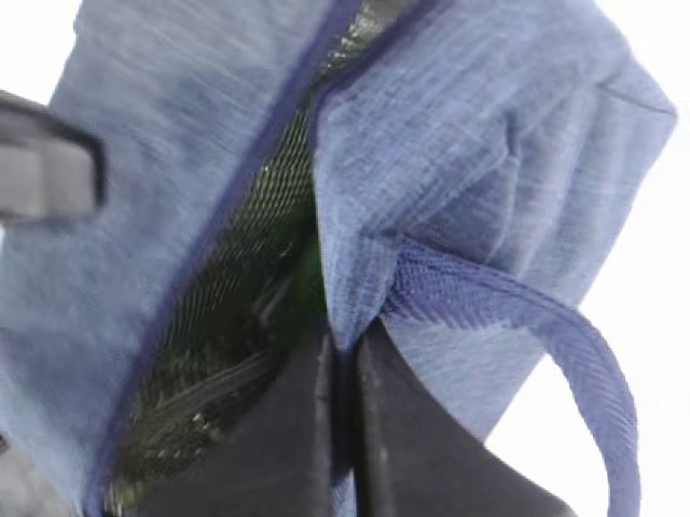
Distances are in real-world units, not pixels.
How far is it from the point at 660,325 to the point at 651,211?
0.181 feet

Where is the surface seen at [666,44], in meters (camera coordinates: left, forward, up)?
(-0.163, 0.272, 0.099)

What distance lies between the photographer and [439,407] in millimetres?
81

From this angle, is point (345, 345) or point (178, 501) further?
point (345, 345)

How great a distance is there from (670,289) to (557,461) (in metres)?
0.104

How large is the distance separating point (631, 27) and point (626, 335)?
161 millimetres

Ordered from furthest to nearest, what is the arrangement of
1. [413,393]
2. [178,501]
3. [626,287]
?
[626,287] → [413,393] → [178,501]

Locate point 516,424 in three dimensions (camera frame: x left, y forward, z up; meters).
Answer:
(-0.092, 0.289, -0.101)

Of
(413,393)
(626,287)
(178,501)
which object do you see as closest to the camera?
(178,501)

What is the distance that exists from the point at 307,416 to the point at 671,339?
9.31 inches

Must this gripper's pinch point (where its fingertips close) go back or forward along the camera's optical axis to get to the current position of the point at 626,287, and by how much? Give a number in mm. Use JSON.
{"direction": "forward", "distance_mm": 144}

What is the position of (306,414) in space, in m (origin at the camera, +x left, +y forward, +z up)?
(0.006, 0.078, -0.026)

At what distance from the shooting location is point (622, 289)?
26.6 cm

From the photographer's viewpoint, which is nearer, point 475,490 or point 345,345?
point 475,490

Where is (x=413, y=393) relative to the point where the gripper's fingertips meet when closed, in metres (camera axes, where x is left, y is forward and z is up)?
(-0.012, -0.037, 0.001)

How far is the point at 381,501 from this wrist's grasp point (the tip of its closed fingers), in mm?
63

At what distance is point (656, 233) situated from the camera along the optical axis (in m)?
0.259

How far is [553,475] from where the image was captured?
276 mm

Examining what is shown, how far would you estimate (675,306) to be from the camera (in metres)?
0.252

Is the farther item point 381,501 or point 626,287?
point 626,287

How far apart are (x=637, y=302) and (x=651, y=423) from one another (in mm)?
57

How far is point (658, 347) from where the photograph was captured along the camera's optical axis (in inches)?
10.01

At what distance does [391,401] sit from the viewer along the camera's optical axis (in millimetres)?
82

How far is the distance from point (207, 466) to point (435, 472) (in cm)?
2.8

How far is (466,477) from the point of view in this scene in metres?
0.062

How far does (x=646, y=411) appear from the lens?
25.4 centimetres
